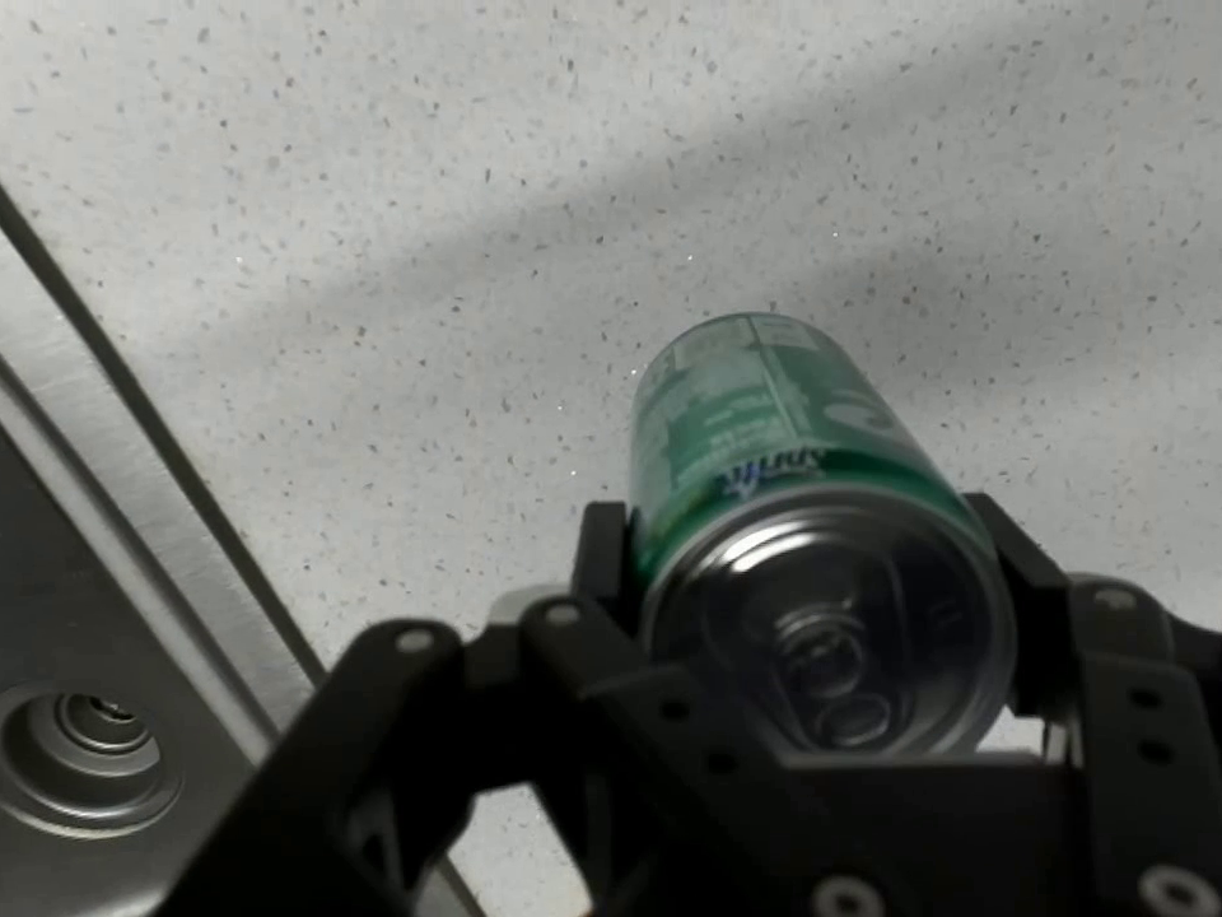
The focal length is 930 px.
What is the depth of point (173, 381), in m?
0.30
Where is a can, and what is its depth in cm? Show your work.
Position in the image: (825, 603)
Edge pixels: (631, 538), (982, 530)
Apparent size = √((982 - 631)² + (538 - 530)²) = 351 px
Real size ≈ 5.2 cm
Distance = focal length × real size / apparent size = 930 × 5.2 / 351 = 13.8 cm
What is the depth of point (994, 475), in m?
0.34
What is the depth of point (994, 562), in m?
0.13
